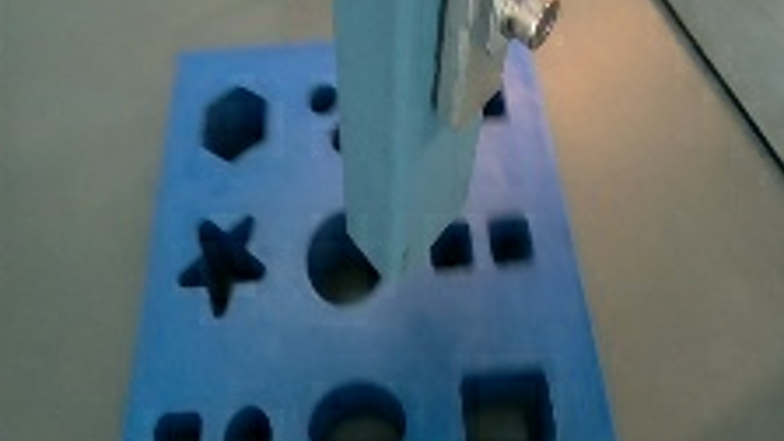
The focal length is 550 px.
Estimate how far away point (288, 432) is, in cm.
25.3
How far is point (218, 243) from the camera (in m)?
0.307
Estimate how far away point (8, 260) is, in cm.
34.7
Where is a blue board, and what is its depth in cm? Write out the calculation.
Position in the image: (295, 411)
Opposite edges: (140, 327), (579, 284)
Size in pixels = √((579 - 140)² + (327 - 284)²) = 441 px
True size ≈ 22.5 cm
Distance from the camera = focal length · true size / size in pixels = 550 · 22.5 / 441 = 28.1 cm
